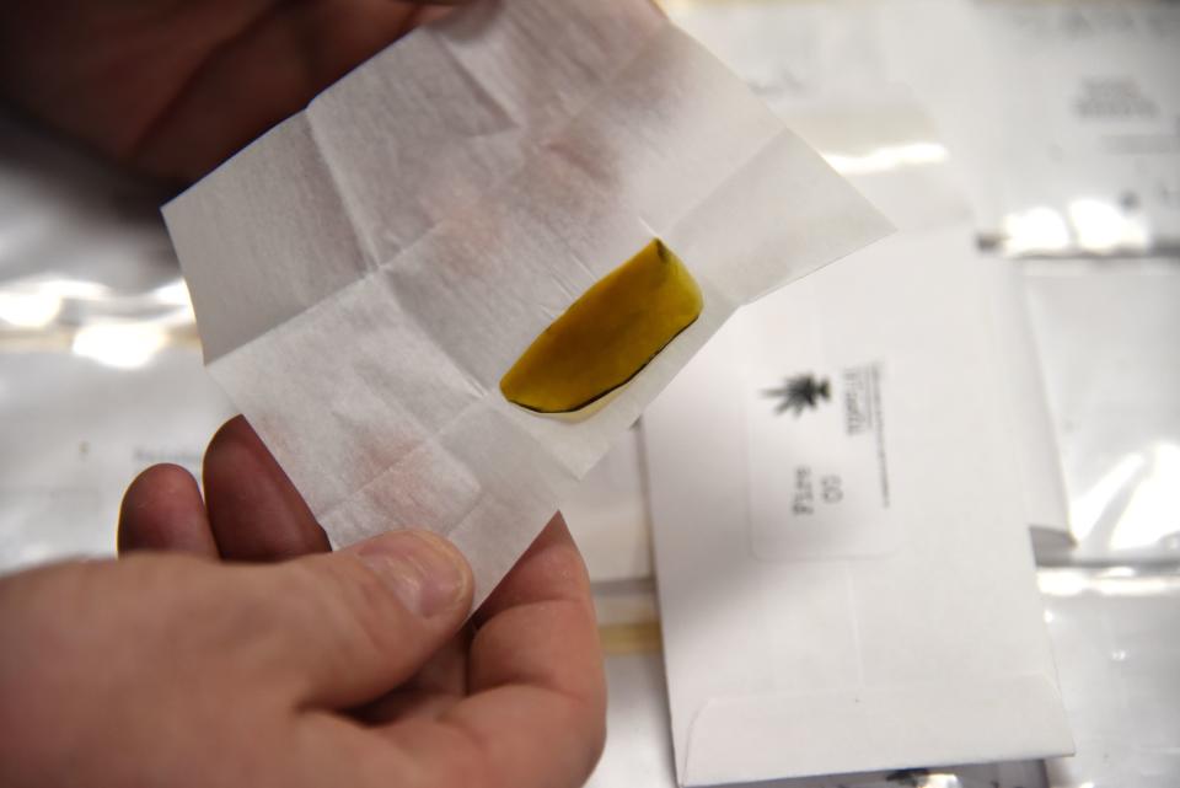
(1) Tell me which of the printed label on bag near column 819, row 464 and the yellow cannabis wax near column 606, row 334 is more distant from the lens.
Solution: printed label on bag
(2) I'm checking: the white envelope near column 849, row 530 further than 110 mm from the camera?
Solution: yes
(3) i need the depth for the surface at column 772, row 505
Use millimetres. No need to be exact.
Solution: 231
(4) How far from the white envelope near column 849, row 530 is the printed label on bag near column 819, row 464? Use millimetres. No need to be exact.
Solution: 15
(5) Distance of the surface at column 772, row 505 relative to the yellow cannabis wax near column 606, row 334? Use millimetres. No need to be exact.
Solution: 66
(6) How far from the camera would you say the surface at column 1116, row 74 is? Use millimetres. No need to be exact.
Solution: 289
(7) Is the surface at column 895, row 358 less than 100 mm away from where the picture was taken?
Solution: no
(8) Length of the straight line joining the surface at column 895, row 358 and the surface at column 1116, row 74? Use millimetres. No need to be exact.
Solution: 110
